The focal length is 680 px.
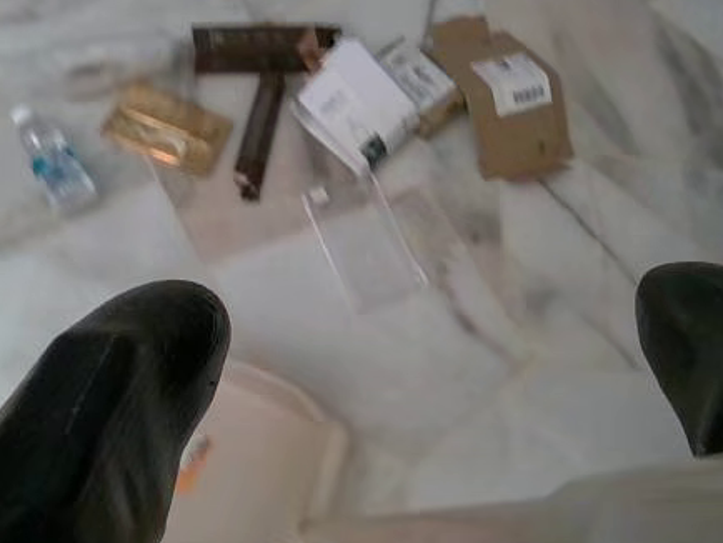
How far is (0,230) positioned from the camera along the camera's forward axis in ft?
2.391

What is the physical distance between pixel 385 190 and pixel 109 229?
0.348 meters

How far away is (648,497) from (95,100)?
0.863 meters

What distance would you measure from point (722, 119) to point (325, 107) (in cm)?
65.8

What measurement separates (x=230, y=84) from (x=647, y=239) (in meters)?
0.608

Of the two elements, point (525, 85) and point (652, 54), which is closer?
point (525, 85)

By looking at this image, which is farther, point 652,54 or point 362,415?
point 652,54

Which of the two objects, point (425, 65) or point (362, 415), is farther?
point (425, 65)

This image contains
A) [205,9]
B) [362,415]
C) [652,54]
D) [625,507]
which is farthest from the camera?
[652,54]

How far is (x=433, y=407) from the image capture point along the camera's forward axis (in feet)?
2.637

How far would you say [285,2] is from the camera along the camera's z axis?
94.8cm

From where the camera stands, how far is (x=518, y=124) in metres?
0.936

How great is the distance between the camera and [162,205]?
789 mm

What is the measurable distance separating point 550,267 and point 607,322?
0.101 meters

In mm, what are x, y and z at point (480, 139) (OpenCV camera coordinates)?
(161, -178, 924)

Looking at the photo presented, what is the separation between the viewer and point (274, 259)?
806 mm

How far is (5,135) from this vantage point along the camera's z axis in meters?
0.770

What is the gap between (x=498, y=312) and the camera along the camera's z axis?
866mm

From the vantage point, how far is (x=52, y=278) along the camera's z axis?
28.53 inches

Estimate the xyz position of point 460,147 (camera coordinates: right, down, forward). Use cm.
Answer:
(13.5, -16.9, 93.3)

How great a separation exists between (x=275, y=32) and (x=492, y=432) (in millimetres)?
571

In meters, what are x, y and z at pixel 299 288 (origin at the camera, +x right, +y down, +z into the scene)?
(-0.074, 0.021, 0.802)

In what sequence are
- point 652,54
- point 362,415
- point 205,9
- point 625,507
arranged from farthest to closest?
1. point 652,54
2. point 205,9
3. point 362,415
4. point 625,507
